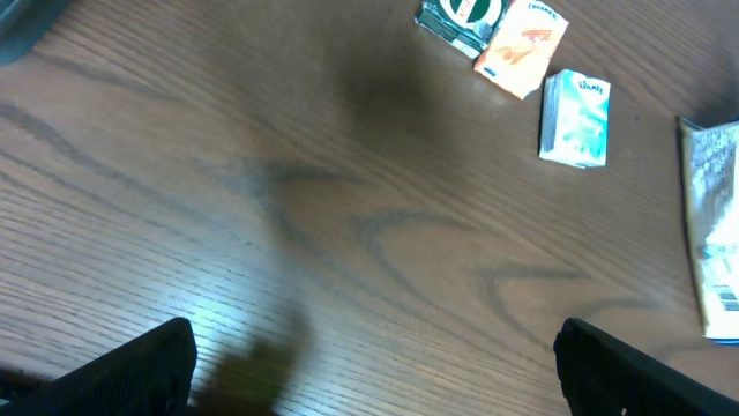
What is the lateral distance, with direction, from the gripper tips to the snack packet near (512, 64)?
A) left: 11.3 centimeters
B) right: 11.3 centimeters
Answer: B) right: 11.3 centimeters
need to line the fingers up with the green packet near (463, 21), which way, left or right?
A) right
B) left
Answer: A) right
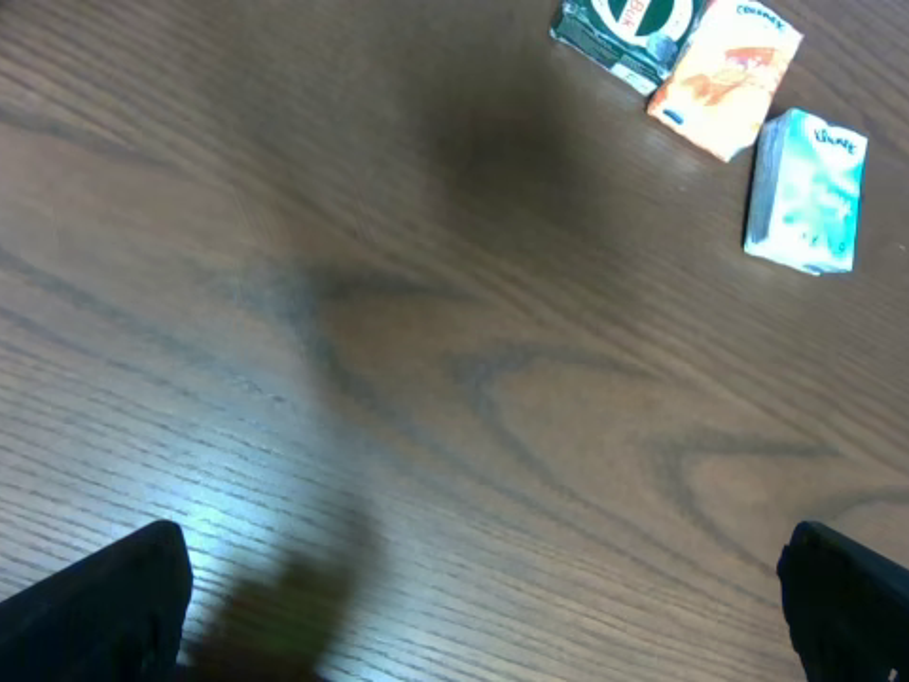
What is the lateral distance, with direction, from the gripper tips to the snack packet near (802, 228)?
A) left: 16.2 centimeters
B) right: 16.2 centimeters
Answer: B) right: 16.2 centimeters
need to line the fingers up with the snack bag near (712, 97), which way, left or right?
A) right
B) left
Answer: A) right
